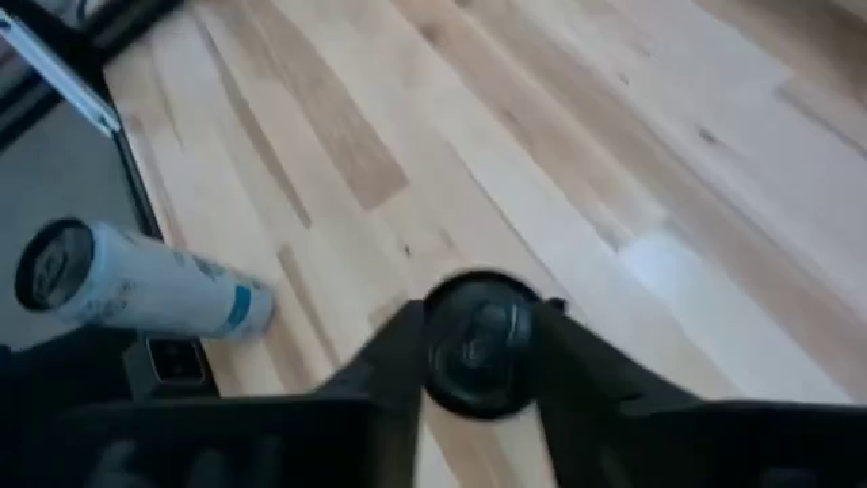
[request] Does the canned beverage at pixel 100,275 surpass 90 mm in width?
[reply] No.
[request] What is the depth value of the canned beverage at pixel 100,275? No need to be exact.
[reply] 237 mm.
